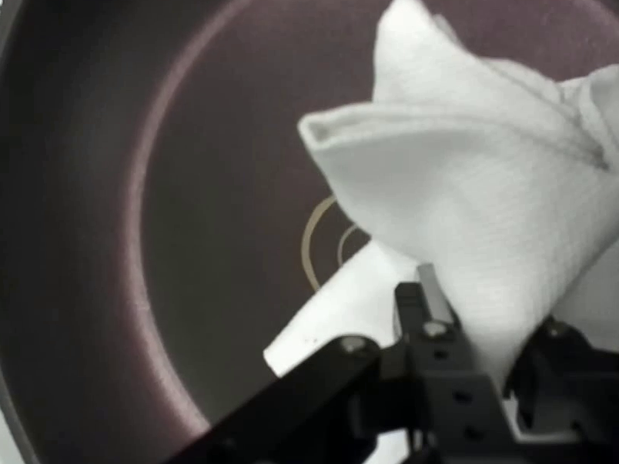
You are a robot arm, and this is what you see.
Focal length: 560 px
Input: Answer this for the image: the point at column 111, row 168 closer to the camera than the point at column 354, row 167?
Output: no
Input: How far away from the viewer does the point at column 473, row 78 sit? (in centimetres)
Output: Close to 14.2 cm.
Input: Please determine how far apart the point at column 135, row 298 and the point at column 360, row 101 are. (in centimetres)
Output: I get 14.3 cm.
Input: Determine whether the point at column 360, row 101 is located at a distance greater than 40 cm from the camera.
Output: no
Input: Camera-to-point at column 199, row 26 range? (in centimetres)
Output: About 23.9 cm from the camera.
